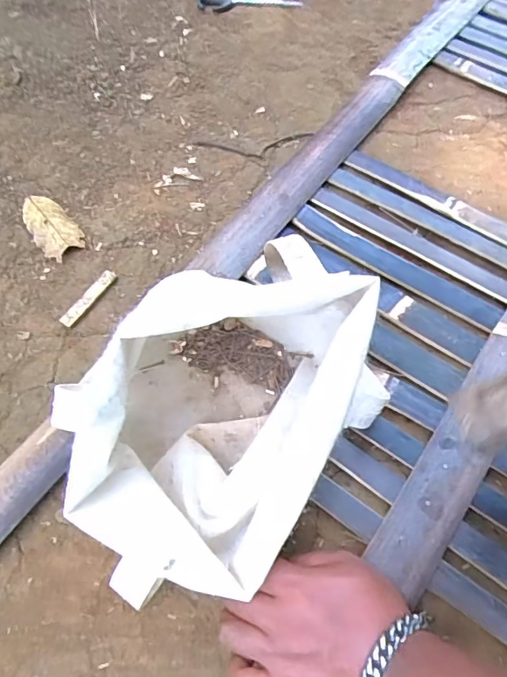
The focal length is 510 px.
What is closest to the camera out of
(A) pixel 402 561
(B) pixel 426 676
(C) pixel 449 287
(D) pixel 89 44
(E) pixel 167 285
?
(B) pixel 426 676

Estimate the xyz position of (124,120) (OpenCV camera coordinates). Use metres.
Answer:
(-0.164, -0.278, 0.655)

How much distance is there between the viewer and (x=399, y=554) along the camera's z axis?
0.39 metres

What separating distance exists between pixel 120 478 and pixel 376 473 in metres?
0.21

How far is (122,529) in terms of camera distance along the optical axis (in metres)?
0.33

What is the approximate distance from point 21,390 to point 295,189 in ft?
1.16

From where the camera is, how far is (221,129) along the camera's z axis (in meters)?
0.64

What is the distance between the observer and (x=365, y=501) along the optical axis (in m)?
0.43

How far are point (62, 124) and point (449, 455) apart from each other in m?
0.57

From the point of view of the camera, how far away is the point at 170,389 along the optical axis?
0.46 m

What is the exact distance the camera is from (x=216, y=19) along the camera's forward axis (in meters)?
0.75

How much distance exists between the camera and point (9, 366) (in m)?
0.49

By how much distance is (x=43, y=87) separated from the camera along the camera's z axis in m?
0.67

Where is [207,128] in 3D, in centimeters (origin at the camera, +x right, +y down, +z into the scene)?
(-5.7, -26.2, 64.0)

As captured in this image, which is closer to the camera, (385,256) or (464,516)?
(464,516)

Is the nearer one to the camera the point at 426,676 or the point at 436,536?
the point at 426,676

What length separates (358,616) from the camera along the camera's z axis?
32.8 centimetres

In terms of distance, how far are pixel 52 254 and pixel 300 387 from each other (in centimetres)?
30.3

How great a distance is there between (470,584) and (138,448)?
286 millimetres

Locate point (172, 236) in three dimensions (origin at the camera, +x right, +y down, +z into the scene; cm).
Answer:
(-9.0, -11.4, 57.3)

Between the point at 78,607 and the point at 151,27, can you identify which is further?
the point at 151,27

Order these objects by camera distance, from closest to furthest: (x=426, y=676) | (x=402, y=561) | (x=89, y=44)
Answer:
1. (x=426, y=676)
2. (x=402, y=561)
3. (x=89, y=44)

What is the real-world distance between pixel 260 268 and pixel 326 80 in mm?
329
